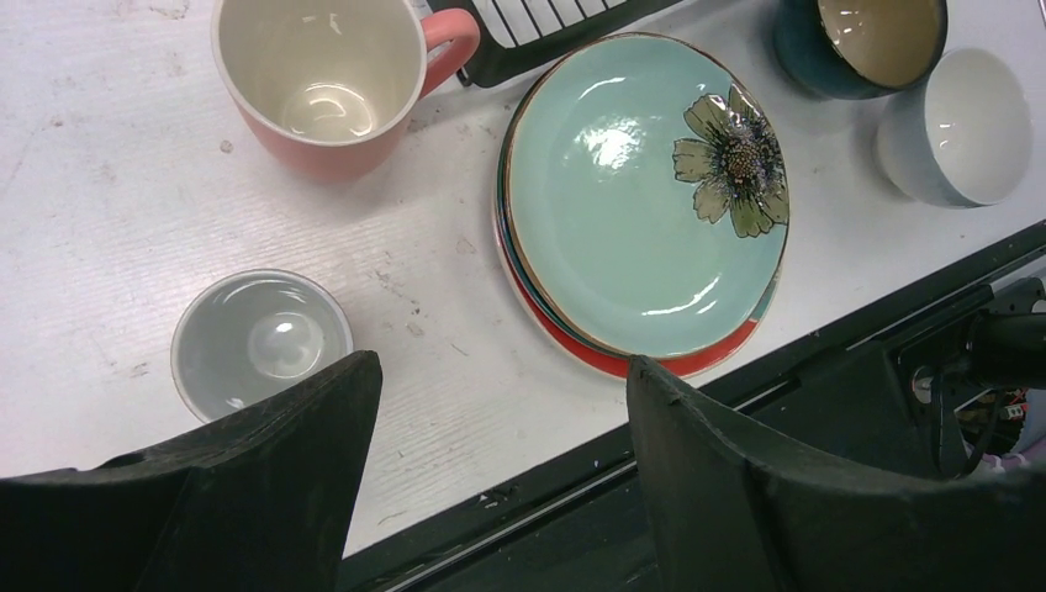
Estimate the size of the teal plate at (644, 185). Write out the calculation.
Physical size ≈ 19.9 cm
Opposite edges: (594, 42), (697, 351)
Size in pixels = √((697 − 594)² + (351 − 42)²) = 326 px
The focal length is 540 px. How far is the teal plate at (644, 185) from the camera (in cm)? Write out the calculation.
Depth = focal length × physical size / size in pixels = 540 × 19.9 / 326 = 33.0 cm
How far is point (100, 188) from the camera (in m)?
0.273
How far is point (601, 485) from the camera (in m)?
0.358
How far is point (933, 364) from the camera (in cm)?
44.6
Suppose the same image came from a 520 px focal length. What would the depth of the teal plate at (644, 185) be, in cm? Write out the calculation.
Depth = focal length × physical size / size in pixels = 520 × 19.9 / 326 = 31.7 cm
